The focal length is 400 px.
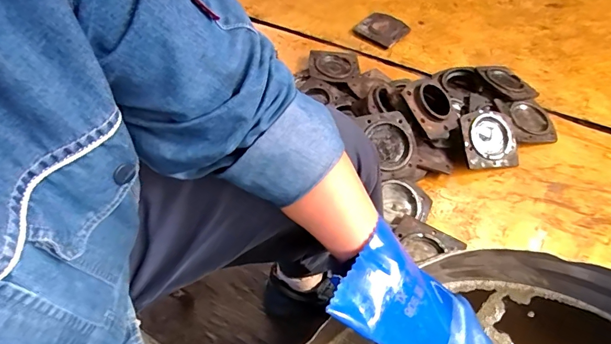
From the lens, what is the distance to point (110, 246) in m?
0.31

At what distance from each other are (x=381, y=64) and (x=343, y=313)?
1152 millimetres

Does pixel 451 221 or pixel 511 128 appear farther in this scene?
pixel 511 128

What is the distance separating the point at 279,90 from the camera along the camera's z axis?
336 mm

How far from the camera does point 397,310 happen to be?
0.33 meters

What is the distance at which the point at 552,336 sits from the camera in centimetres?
46.5

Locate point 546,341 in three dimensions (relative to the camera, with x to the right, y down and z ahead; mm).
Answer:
(289, 204, 461)

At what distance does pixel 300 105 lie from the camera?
1.164 feet

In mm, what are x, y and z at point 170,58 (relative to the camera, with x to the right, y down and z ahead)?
(-83, -70, 253)

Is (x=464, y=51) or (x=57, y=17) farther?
(x=464, y=51)

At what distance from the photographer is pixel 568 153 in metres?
1.07

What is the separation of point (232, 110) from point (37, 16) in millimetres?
129

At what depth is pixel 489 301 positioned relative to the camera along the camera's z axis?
49.7 centimetres

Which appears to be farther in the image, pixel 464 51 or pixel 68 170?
pixel 464 51

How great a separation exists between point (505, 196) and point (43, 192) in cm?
98.9

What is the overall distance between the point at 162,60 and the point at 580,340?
1.786 feet

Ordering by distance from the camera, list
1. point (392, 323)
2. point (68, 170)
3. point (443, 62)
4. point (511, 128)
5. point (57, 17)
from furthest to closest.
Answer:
point (443, 62), point (511, 128), point (392, 323), point (68, 170), point (57, 17)

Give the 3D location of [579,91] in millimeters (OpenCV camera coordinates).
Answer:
(898, -265, 1257)

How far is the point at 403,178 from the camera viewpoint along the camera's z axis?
3.035 ft

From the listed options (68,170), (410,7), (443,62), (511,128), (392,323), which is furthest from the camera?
(410,7)

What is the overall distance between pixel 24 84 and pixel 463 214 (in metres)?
0.92

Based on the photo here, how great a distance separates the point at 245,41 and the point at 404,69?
1.11m

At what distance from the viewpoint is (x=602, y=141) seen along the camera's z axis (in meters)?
1.10
